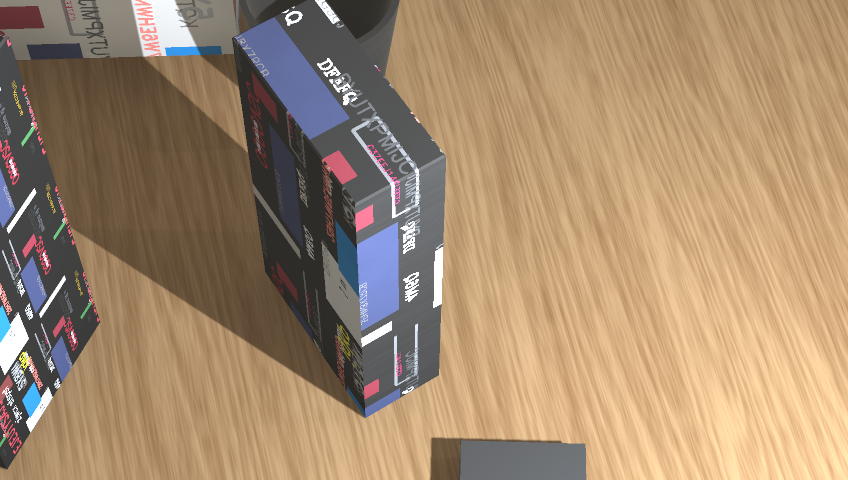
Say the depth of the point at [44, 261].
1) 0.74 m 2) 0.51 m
1) 0.74 m
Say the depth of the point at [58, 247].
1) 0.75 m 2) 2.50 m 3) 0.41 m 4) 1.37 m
1) 0.75 m
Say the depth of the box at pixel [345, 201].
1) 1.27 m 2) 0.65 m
2) 0.65 m
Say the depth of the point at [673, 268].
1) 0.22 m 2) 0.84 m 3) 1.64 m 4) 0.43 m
2) 0.84 m
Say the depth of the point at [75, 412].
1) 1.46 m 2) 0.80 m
2) 0.80 m
